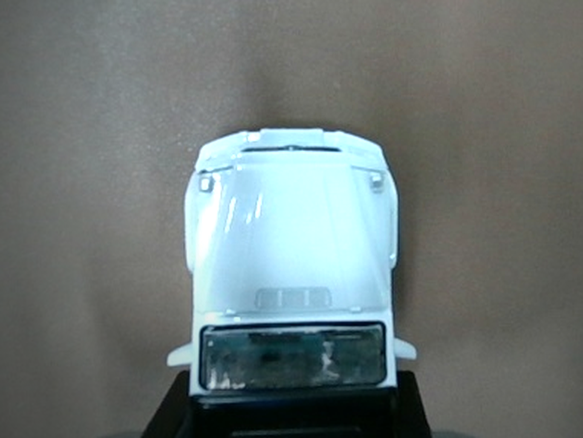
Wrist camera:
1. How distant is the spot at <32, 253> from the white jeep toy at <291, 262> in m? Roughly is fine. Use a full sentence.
The 3D distance between the white jeep toy at <291, 262> and the spot at <32, 253> comes to 0.08 meters.
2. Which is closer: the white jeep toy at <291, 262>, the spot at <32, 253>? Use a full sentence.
Depth-wise, of the white jeep toy at <291, 262> and the spot at <32, 253>, the nearer is the white jeep toy at <291, 262>.
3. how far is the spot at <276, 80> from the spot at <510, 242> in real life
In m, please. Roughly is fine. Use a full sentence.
Taking depth into account, the spot at <510, 242> and the spot at <276, 80> are 0.08 meters apart.
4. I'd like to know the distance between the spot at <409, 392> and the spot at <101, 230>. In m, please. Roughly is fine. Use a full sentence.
As the crow flies, the spot at <409, 392> to the spot at <101, 230> is 0.09 meters.
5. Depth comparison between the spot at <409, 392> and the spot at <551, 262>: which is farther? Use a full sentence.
Ranking the spot at <409, 392> and the spot at <551, 262> by depth, the farther comes out as the spot at <551, 262>.
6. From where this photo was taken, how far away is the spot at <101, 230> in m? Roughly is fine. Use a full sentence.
The spot at <101, 230> appears at a camera distance of 0.16 meters.
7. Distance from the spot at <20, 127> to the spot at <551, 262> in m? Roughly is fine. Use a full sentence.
As the crow flies, the spot at <551, 262> to the spot at <20, 127> is 0.15 meters.
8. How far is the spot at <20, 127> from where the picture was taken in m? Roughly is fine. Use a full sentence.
The depth of the spot at <20, 127> is 0.16 meters.
